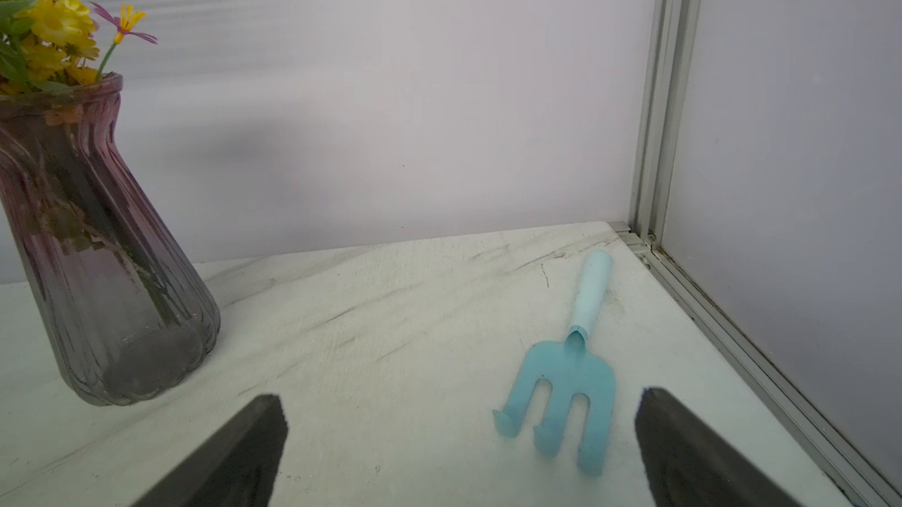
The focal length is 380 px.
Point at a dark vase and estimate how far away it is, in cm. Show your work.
Position in the image: (124, 301)
Endpoints: (20, 96), (145, 398)
Size in the image = √((145 − 20)² + (398 − 96)²) = 327 px
Physical size ≈ 21.9 cm
Depth = focal length × physical size ÷ size in the image = 380 × 21.9 ÷ 327 = 25.4 cm
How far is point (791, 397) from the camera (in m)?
0.278
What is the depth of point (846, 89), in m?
0.263
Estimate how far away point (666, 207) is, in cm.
47.2
